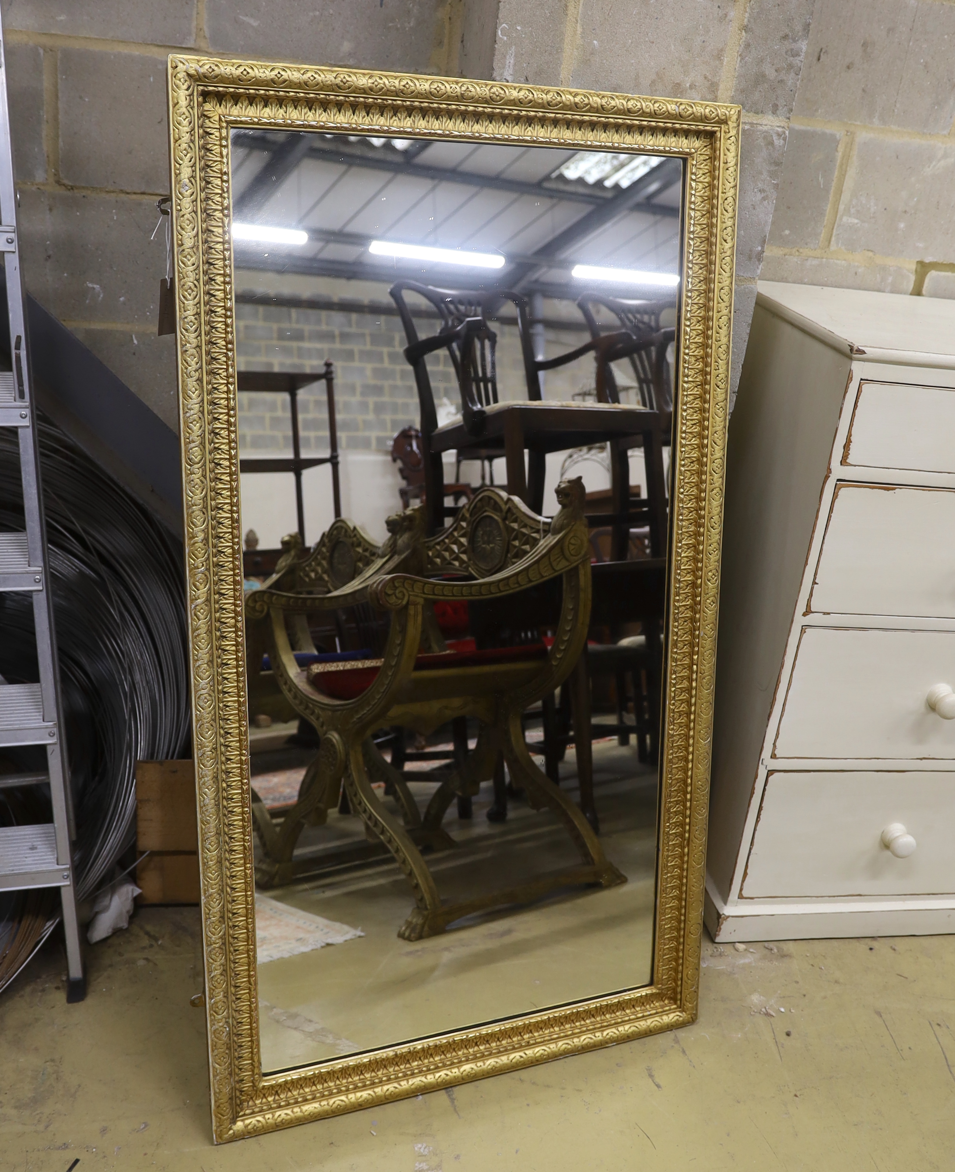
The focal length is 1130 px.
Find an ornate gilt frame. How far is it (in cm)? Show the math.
Pixel: (218, 549)
Opposite edges: (415, 1090), (448, 81)
Apparent size = sqrt((448 - 415)**2 + (1090 - 81)**2) = 1010 px
Physical size ~ 134.0 cm
Depth = focal length * physical size / apparent size = 1130 * 134.0 / 1010 = 149.9 cm
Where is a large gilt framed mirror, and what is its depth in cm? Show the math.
Pixel: (448, 566)
Opposite edges: (431, 1083), (456, 82)
Apparent size = sqrt((456 - 431)**2 + (1083 - 82)**2) = 1001 px
Physical size ~ 137.8 cm
Depth = focal length * physical size / apparent size = 1130 * 137.8 / 1001 = 155.6 cm
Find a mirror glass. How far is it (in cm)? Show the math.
Pixel: (366, 468)
Opposite edges: (443, 1030), (457, 144)
Apparent size = sqrt((457 - 443)**2 + (1030 - 144)**2) = 886 px
Physical size ~ 122.2 cm
Depth = focal length * physical size / apparent size = 1130 * 122.2 / 886 = 155.9 cm
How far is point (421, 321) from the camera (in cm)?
149.0
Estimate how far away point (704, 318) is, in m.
1.561
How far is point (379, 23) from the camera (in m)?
1.871
